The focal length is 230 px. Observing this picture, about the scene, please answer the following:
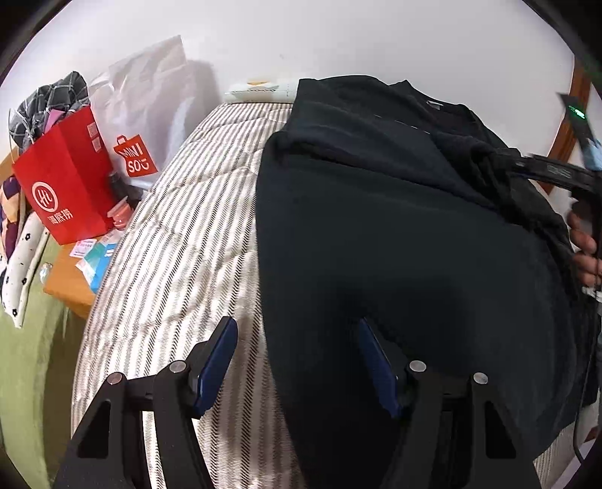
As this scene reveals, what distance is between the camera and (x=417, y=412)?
0.170 feet

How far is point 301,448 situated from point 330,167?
8.38 inches

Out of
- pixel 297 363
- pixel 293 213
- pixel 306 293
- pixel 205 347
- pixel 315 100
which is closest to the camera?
pixel 205 347

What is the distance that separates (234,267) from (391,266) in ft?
0.335

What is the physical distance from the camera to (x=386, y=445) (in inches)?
3.35

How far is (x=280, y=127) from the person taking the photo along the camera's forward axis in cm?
28.0

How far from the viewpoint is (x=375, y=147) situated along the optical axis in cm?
22.0

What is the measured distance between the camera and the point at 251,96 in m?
0.333

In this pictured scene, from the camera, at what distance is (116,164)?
1.110 ft

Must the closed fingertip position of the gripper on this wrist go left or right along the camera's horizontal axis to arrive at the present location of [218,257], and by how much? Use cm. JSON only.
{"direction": "left", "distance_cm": 5.4}

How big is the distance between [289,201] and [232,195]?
5.5cm

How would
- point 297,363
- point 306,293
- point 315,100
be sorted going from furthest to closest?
1. point 315,100
2. point 306,293
3. point 297,363

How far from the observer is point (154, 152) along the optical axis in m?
0.325

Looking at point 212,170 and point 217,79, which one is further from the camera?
point 217,79

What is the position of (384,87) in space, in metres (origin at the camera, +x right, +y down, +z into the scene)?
(0.155, -0.310, 0.305)

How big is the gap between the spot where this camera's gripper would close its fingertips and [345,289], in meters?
0.033

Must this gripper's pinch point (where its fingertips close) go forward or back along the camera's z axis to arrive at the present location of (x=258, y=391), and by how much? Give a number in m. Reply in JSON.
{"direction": "back", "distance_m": 0.027}

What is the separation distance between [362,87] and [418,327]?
379mm

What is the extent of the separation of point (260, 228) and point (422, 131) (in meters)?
0.340

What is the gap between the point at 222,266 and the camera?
0.146 meters

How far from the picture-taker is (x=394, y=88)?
320 mm

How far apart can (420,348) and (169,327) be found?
148mm

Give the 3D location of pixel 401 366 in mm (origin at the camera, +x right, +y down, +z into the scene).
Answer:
(39, 39, 74)

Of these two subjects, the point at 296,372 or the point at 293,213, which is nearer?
the point at 296,372

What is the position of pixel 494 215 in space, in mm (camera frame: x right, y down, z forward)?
(224, -52, 190)

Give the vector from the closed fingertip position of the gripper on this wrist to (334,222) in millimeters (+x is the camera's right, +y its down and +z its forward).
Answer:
(26, -61, 28)

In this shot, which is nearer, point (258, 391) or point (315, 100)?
point (258, 391)
